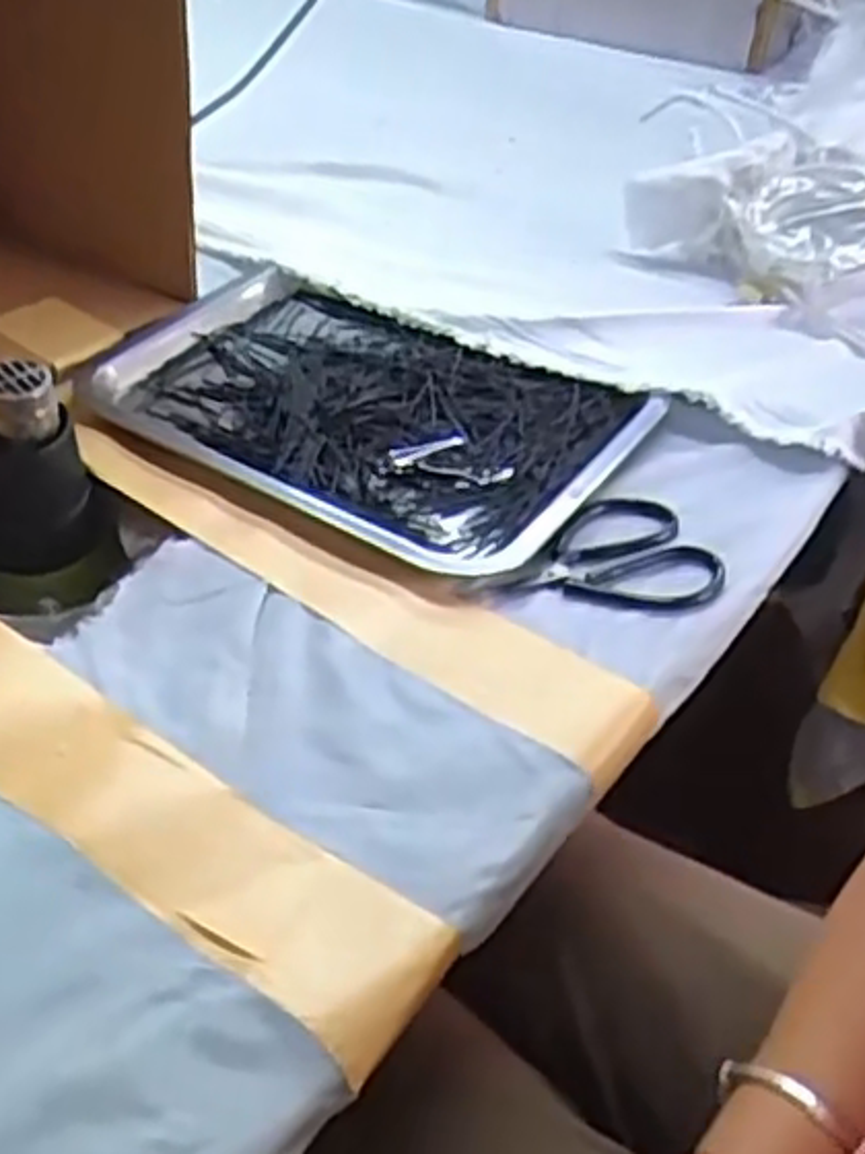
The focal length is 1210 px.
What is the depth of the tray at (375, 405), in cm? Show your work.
Opposite edges: (125, 346), (588, 500)
Actual size ≈ 28.6 cm
Apparent size = sqrt((588 - 125)^2 + (500 - 346)^2) = 488 px
Depth = focal length * actual size / apparent size = 1210 * 28.6 / 488 = 70.9 cm
